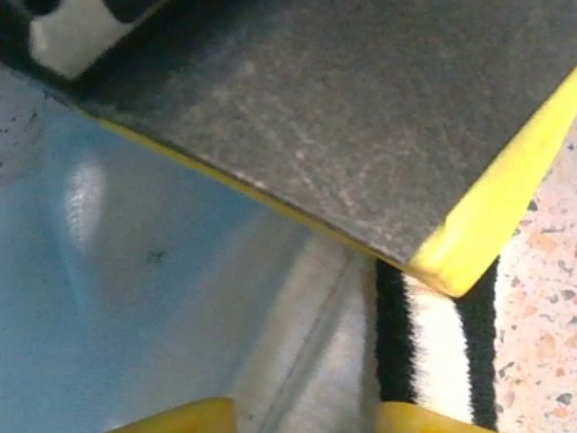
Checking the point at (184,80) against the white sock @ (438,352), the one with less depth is the point at (184,80).
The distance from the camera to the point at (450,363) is 107 mm.
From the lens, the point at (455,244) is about 69 mm away.
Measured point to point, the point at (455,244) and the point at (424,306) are 41 mm apart.
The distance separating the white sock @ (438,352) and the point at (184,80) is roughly 78 mm.
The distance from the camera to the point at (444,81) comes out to 60 mm.
